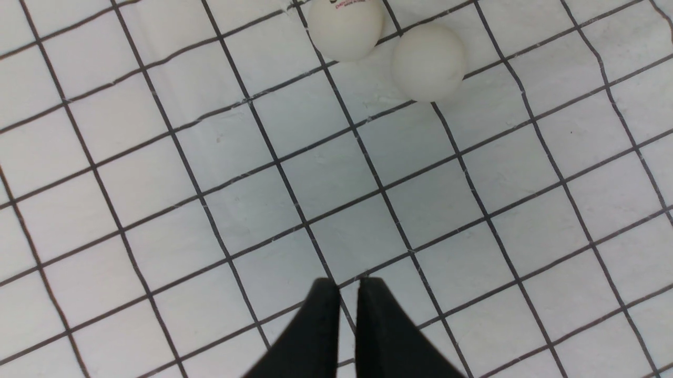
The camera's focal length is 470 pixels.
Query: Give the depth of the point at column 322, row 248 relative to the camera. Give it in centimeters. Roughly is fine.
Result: Approximately 26 cm.
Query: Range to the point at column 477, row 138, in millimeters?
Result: Roughly 269 mm from the viewpoint.
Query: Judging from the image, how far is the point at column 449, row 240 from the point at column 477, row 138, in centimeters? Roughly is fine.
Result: The distance is about 6 cm.
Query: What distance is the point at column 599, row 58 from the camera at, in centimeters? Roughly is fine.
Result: About 27 cm from the camera.
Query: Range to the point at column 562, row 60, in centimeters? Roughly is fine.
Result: Approximately 27 cm.
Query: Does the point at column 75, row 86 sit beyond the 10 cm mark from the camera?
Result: yes
